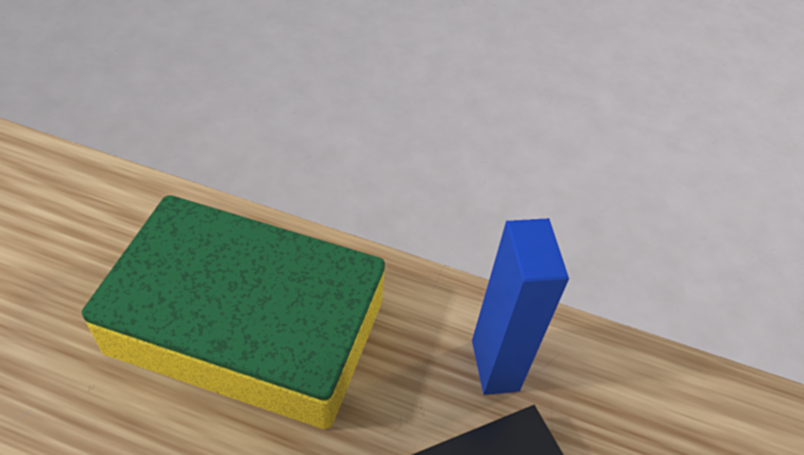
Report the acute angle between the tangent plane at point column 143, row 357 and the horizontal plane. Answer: about 90 degrees
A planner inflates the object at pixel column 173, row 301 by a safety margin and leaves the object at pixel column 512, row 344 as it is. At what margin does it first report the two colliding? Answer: about 4.8 centimetres
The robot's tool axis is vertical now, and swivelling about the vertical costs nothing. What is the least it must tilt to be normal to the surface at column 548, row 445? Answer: about 0 degrees
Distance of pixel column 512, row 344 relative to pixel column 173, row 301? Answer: about 14.7 centimetres
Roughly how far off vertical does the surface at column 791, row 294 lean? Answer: about 90 degrees
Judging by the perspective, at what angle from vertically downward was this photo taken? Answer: about 39 degrees
